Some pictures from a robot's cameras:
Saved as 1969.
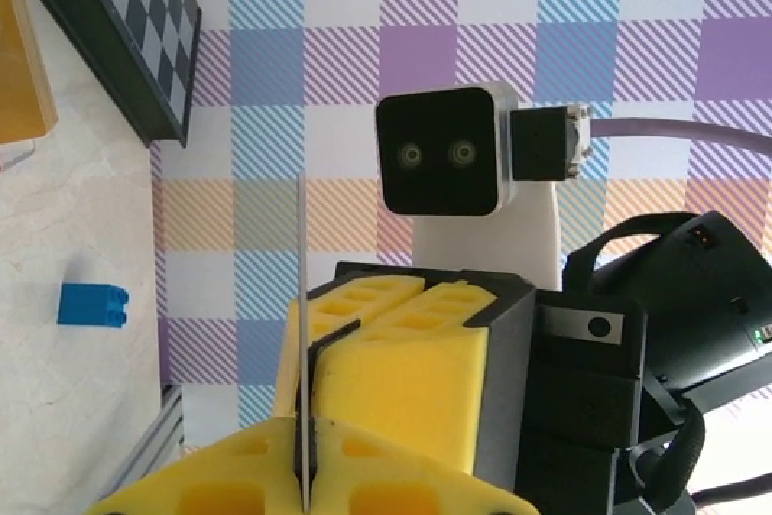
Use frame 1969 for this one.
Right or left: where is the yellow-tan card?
left
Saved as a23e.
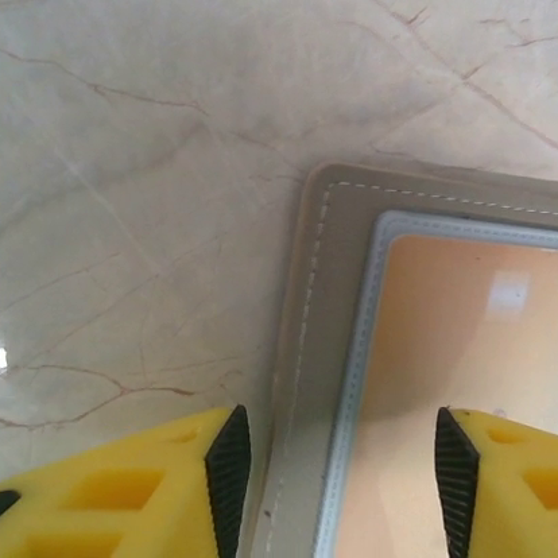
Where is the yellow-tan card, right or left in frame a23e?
right
